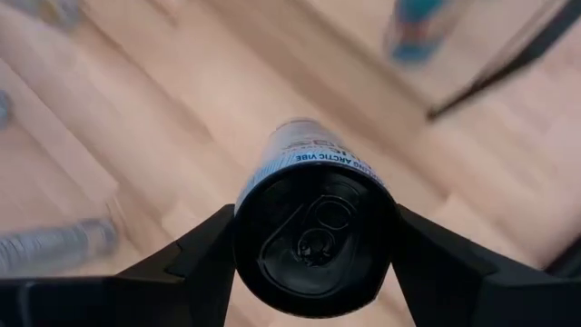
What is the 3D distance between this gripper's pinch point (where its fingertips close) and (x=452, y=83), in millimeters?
265

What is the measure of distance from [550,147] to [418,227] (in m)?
0.342

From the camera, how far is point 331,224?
0.097m

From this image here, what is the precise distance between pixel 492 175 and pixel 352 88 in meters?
0.185

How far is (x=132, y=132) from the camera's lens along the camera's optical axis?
0.410 meters

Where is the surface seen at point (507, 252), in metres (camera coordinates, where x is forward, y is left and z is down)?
(0.317, -0.238, 0.095)

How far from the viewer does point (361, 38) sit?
1.045ft

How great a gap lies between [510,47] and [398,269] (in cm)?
31.0

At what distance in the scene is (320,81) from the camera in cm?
36.8

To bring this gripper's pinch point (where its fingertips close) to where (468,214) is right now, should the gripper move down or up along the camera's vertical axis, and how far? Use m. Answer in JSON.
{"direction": "down", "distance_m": 0.038}

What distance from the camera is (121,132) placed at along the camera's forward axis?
0.414 m

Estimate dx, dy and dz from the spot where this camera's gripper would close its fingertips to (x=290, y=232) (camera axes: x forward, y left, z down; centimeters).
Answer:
(-1.3, 1.0, 0.4)

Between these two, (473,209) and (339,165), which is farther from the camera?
(473,209)

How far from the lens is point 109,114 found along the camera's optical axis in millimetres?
420

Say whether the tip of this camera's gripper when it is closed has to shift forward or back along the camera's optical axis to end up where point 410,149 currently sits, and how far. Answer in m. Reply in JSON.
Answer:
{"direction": "forward", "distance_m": 0.234}

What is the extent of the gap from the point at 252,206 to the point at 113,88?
42.4cm

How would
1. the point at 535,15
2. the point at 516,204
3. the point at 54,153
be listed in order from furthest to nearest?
the point at 54,153 > the point at 516,204 > the point at 535,15

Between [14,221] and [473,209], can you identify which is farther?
[14,221]

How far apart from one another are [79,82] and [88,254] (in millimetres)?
254

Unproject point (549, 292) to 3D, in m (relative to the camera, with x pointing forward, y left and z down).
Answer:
(0.045, -0.040, 0.020)

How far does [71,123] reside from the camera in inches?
16.96

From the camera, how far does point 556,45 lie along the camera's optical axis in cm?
31.8

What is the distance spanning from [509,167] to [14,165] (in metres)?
0.670

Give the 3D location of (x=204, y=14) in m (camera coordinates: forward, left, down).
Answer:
(0.405, 0.115, -0.207)

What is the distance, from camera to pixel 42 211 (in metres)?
0.429

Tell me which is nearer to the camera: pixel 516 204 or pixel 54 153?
pixel 516 204

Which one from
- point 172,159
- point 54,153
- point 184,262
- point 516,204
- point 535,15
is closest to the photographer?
point 184,262
